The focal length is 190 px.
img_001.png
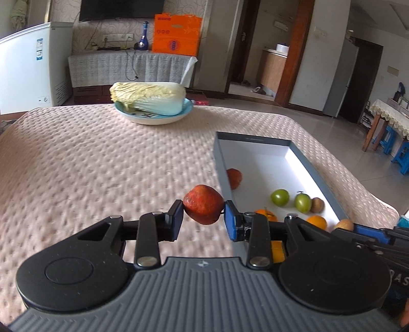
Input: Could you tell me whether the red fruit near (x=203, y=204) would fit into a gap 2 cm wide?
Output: No
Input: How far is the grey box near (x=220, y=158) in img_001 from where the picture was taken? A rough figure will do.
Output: ~29 cm
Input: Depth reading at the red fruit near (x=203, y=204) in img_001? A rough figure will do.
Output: ~14 cm
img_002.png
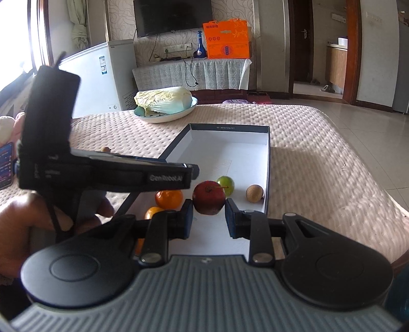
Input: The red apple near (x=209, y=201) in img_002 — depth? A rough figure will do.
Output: ~13 cm
